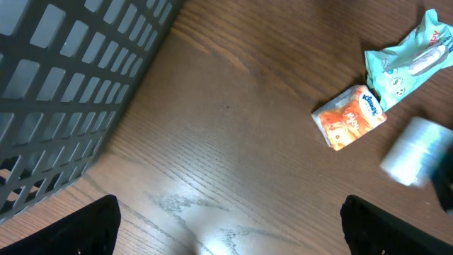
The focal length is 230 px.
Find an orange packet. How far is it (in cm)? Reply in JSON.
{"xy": [348, 117], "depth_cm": 27.2}
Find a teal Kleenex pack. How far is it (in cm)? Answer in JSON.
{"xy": [401, 66], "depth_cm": 26.5}
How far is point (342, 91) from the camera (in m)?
0.305
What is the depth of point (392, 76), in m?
0.268
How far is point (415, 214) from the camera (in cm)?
30.3
